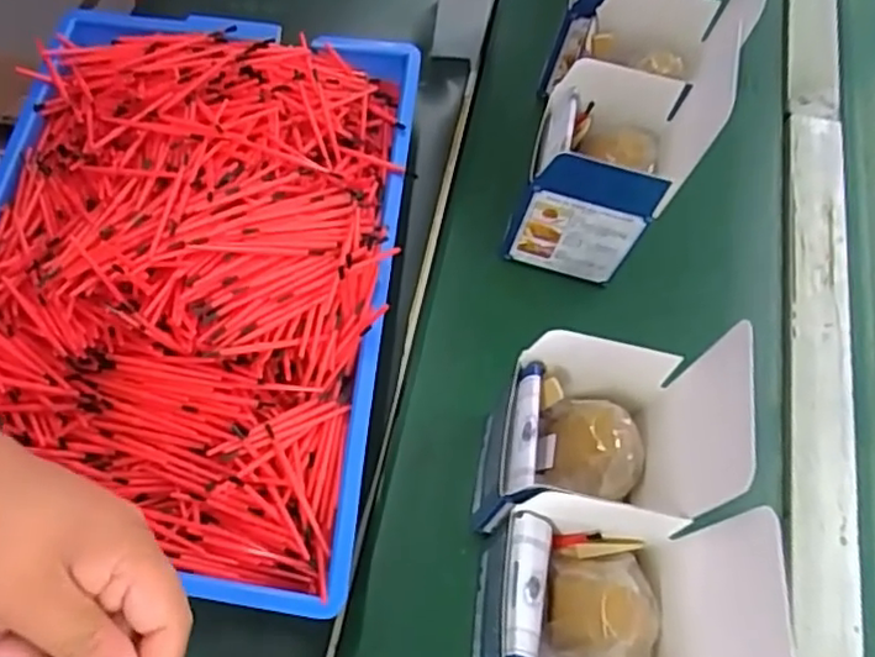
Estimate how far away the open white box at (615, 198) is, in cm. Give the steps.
Edge pixels: (730, 20), (544, 271)
Real size ≈ 21.8 cm
Size in pixels = √((730 - 544)² + (271 - 20)²) = 312 px
Focal length ≈ 740 px
Depth = focal length × real size / size in pixels = 740 × 21.8 / 312 = 51.7 cm
